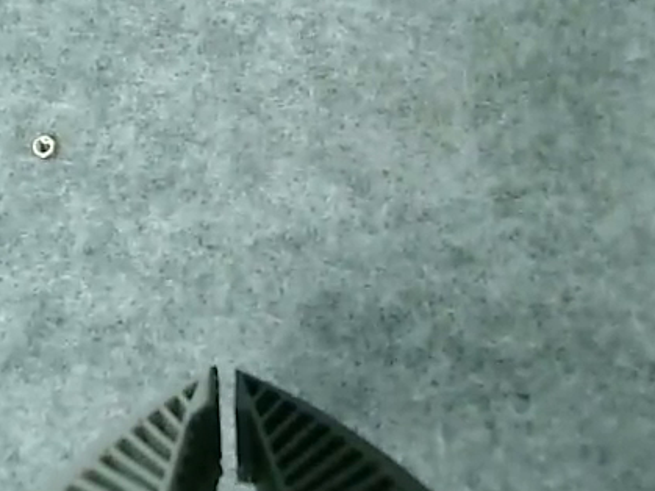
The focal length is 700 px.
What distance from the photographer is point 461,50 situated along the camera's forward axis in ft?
0.589

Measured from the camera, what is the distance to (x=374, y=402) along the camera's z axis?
6.48 inches

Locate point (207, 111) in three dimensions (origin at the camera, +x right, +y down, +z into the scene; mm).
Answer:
(-30, -33, 175)

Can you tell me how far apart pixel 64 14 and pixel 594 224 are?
14.1 cm

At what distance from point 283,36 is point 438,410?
0.099 metres

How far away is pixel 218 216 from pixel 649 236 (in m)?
0.104

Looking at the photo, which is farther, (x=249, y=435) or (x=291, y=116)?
(x=291, y=116)

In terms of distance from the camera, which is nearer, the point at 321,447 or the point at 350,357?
the point at 321,447

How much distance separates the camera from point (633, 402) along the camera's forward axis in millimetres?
167

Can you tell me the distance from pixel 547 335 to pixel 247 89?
0.308 feet

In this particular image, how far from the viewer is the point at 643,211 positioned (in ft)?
0.572

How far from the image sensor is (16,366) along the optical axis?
0.163m

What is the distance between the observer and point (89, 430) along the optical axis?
0.530 ft

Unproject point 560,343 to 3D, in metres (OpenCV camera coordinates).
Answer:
(0.055, 0.023, 0.169)

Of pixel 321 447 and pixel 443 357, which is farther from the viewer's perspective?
pixel 443 357

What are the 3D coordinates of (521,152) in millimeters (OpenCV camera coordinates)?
(47, -23, 176)

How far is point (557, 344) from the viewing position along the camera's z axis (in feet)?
0.552

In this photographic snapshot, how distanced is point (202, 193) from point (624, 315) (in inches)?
4.12

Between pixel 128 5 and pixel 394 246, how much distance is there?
91 millimetres

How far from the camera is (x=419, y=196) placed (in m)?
0.173

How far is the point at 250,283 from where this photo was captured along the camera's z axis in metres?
0.168
